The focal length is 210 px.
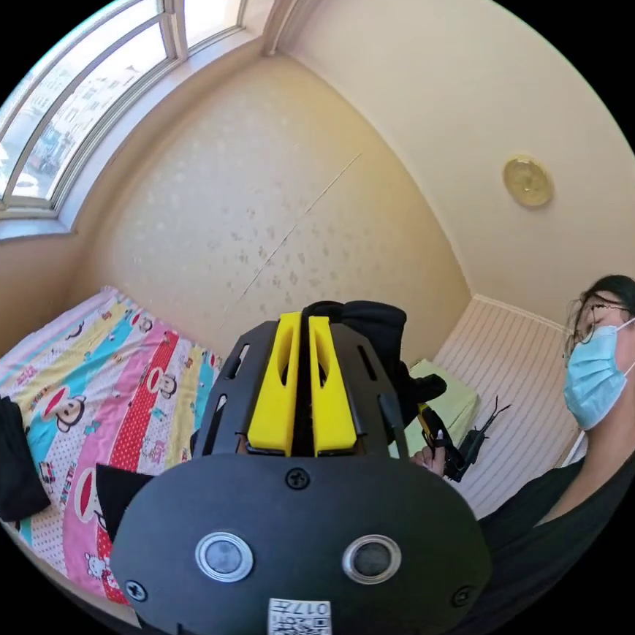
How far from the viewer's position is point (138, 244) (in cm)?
93.3

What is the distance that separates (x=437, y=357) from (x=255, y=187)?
2433 millimetres

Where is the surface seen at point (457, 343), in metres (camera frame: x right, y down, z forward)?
(1.608, 0.291, 2.052)

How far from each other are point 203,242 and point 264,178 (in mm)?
548

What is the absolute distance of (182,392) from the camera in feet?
2.781

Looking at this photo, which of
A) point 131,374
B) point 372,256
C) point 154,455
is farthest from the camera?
point 372,256

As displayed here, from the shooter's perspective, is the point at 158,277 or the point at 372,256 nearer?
the point at 158,277

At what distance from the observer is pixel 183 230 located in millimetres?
1019

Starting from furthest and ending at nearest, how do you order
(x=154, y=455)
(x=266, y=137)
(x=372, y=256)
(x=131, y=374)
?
(x=372, y=256) > (x=266, y=137) > (x=131, y=374) > (x=154, y=455)

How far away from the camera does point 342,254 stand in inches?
55.91

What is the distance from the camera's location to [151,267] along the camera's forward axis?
1.017 m

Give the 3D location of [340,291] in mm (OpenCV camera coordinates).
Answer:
(168, -188, 1505)

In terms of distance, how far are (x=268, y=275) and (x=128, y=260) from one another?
95.7cm

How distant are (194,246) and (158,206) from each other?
1.181 feet

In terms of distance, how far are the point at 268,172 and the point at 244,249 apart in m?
0.522

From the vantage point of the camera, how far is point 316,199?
1.234 meters

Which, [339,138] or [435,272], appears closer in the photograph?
[339,138]

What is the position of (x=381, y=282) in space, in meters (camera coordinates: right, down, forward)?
(0.512, -0.280, 1.598)

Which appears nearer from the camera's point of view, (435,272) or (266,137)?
(266,137)

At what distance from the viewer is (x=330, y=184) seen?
122.6cm

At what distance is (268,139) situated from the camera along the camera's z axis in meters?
0.995

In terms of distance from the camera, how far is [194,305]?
1.193 m

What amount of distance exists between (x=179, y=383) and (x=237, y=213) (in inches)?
40.57
